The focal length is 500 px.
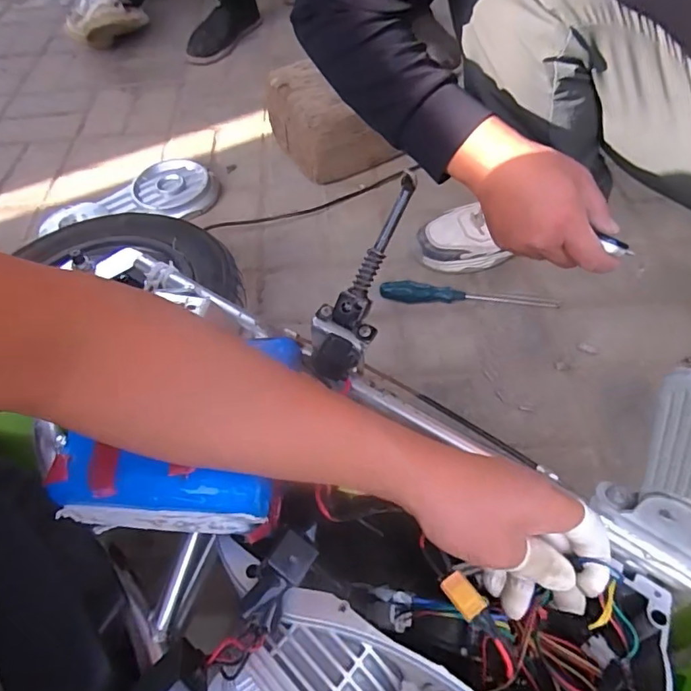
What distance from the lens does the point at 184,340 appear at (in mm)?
286

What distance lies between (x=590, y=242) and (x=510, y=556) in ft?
0.851

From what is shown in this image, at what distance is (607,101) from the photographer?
50.1cm

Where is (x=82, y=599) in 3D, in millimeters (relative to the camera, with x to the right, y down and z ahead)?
(-178, 169, 344)

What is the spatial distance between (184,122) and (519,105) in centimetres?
70.7

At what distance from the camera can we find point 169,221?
2.071 feet

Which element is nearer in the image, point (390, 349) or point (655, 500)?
point (655, 500)

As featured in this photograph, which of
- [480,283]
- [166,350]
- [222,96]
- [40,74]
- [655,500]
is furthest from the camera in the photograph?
[40,74]

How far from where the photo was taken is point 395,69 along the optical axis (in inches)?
17.22

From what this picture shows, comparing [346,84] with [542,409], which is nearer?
[346,84]

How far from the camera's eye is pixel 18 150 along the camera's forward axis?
3.118 feet

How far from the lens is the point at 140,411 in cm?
26.8

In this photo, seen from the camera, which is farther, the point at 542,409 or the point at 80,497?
the point at 542,409

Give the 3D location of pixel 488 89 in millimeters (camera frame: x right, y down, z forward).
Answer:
(148, -268, 513)

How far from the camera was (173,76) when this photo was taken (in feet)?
3.407

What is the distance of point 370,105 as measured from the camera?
18.18 inches

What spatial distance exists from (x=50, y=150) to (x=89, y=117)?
10.8 centimetres

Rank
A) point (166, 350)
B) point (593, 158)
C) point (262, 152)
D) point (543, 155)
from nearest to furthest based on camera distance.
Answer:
1. point (166, 350)
2. point (543, 155)
3. point (593, 158)
4. point (262, 152)

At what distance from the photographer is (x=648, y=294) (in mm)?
700

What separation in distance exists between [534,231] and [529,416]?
0.265 meters

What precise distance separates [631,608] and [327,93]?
736mm

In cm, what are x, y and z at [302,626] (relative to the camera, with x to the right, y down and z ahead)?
(-2.9, 17.9, 33.8)

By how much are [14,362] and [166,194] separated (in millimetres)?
655
